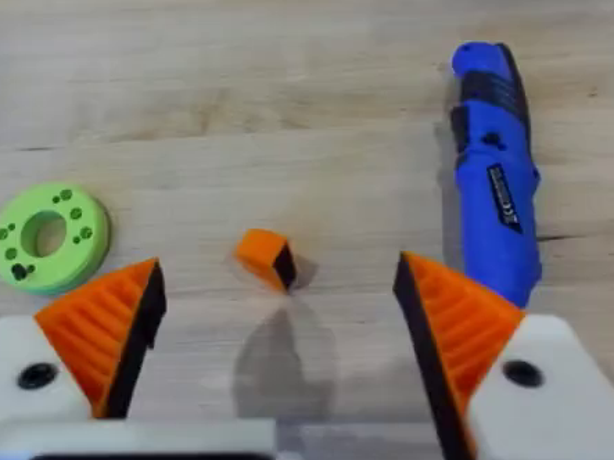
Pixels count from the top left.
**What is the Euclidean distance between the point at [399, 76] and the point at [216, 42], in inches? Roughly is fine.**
About 6 inches, straight-line.

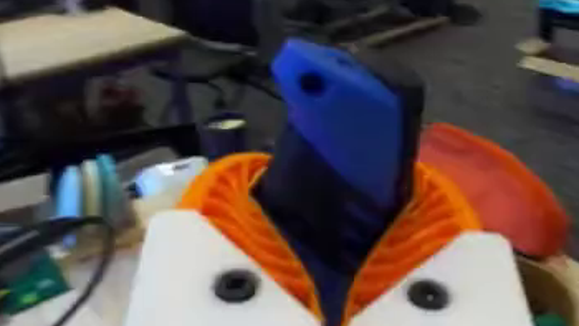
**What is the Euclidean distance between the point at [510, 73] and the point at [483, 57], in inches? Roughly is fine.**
About 14 inches, straight-line.

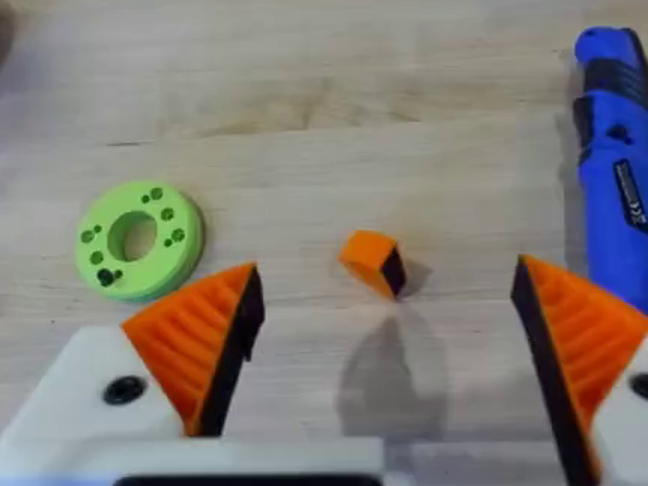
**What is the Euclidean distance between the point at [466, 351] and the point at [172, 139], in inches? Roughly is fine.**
About 11 inches, straight-line.

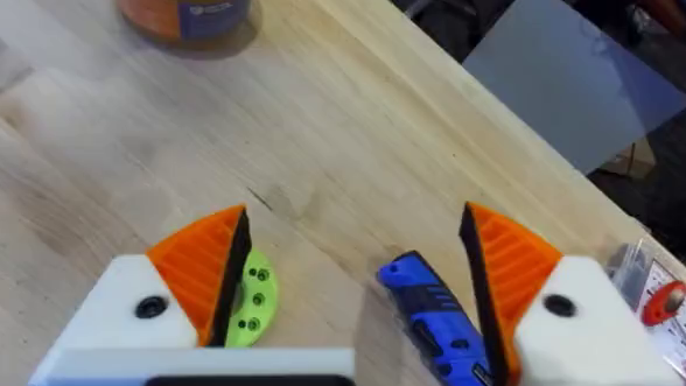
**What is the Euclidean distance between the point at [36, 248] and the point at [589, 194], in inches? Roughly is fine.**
About 23 inches, straight-line.

